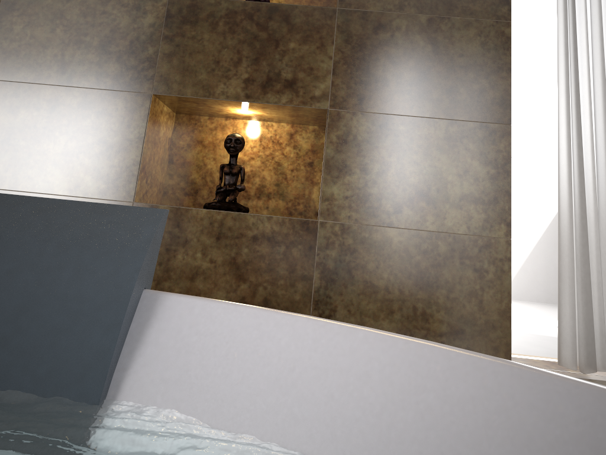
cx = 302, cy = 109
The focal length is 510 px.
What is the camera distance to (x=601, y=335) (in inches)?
56.4

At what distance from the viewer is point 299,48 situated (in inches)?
67.7

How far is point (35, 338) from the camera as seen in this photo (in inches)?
27.0

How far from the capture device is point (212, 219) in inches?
62.8

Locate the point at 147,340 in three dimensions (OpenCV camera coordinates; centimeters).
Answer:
(-21, 32, 70)

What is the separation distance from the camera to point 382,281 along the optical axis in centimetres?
154

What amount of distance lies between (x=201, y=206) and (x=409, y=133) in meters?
0.81

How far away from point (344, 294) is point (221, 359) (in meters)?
0.93

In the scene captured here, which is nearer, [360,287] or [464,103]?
[360,287]

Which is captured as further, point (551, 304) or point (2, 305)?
point (551, 304)

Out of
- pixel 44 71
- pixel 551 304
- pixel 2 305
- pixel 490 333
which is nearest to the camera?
pixel 2 305

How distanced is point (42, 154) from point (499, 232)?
1.47 m

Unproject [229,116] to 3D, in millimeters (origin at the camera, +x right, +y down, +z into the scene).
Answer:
(-277, 25, 1925)

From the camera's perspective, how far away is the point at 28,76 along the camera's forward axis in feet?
5.65

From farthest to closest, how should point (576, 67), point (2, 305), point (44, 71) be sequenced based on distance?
point (44, 71), point (576, 67), point (2, 305)

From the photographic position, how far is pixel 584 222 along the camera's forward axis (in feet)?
4.92

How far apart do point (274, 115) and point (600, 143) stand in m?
1.05

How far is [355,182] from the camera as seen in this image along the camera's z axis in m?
1.61

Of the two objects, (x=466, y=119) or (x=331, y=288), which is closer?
(x=331, y=288)

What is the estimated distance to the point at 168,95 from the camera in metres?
1.70

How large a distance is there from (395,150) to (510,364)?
1.13 metres

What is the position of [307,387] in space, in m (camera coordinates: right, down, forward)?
(0.01, 0.32, 0.59)

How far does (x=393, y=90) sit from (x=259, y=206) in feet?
2.14
